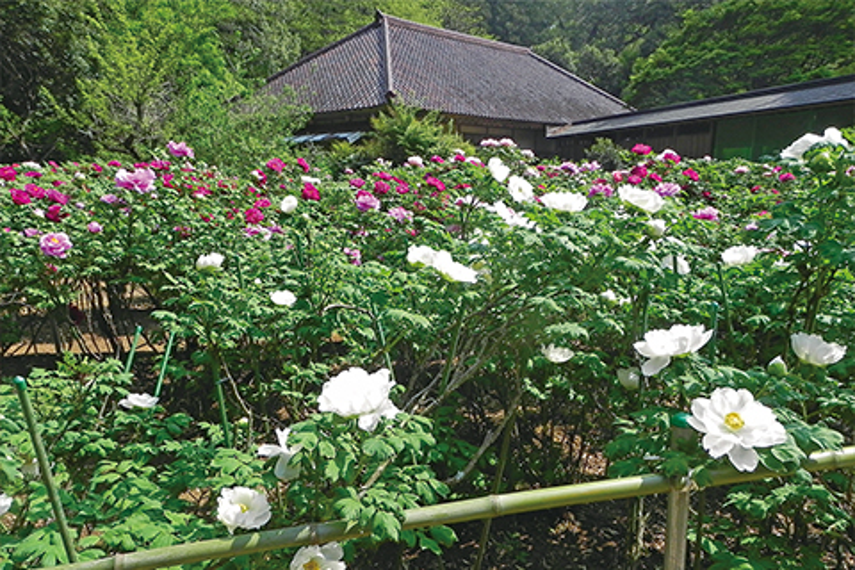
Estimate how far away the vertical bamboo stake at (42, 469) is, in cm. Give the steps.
Edge pixels: (17, 375), (73, 563)
Actual size ≈ 29.7 cm
Apparent size = √((73 - 17)² + (563 - 375)²) = 196 px
Focal length ≈ 550 px
Distance from the camera = focal length · actual size / apparent size = 550 · 29.7 / 196 = 83.3 cm
